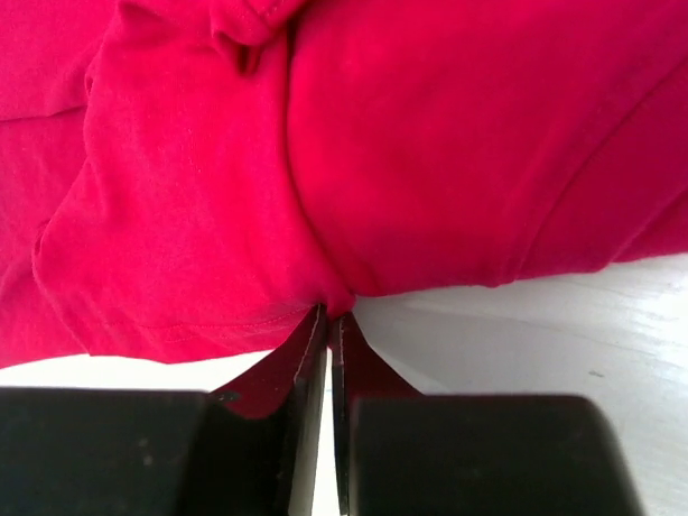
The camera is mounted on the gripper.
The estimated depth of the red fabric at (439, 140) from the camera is 101mm.
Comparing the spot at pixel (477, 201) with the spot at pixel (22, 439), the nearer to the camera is the spot at pixel (22, 439).
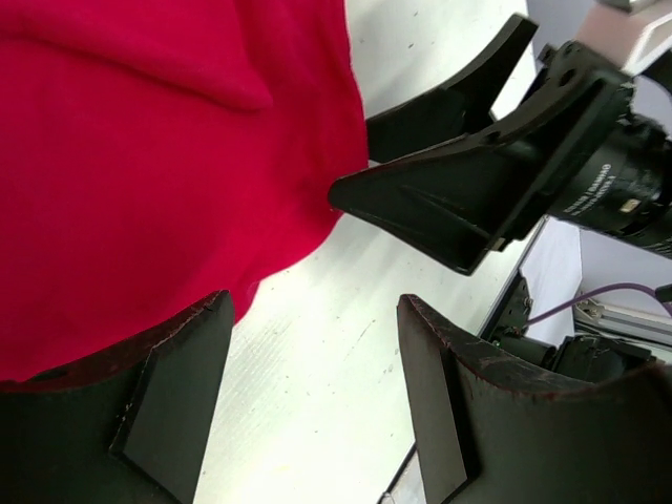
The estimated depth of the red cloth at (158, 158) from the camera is 179mm.
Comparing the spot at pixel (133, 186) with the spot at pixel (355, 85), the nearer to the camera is the spot at pixel (133, 186).
